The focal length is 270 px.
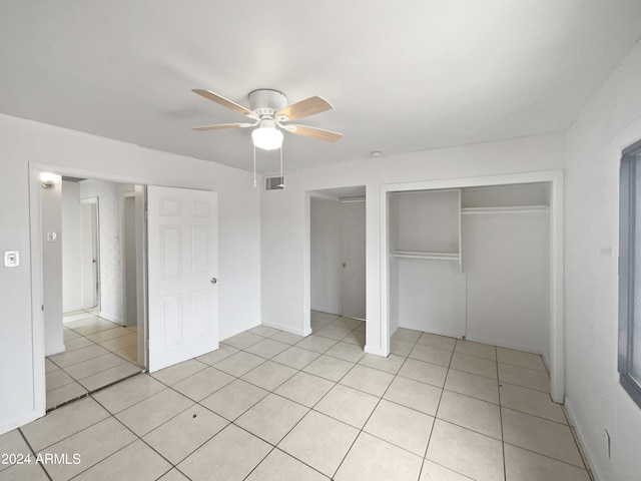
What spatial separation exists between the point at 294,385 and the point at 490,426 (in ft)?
5.64

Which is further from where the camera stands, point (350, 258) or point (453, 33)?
point (350, 258)

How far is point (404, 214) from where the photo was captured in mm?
4152

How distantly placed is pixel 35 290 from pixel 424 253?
4223 mm

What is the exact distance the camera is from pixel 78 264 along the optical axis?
16.5ft

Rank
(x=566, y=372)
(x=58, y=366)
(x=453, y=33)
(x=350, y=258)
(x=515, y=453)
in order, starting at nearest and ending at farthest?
1. (x=453, y=33)
2. (x=515, y=453)
3. (x=566, y=372)
4. (x=58, y=366)
5. (x=350, y=258)

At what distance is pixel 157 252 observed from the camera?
2.98 metres

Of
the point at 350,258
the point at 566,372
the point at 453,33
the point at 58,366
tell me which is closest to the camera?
the point at 453,33

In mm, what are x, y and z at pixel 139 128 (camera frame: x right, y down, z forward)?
(-1592, -983, 2361)

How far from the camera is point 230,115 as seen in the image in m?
2.09

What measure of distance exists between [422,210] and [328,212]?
1.69 metres

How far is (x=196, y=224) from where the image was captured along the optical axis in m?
3.31

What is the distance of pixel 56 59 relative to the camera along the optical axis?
1399mm

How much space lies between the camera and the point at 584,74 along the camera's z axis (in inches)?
60.9

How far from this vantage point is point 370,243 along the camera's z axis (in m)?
3.38

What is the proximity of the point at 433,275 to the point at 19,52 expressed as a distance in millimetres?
4388

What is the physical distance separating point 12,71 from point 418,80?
2.32m

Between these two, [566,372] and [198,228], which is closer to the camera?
[566,372]

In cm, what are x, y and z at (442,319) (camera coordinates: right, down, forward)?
(179, 116, 395)

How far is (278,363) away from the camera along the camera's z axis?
10.4ft

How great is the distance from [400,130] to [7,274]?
3.45m

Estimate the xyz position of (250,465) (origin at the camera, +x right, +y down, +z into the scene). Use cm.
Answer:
(-46, 150, 179)

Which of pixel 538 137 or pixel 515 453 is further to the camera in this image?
pixel 538 137
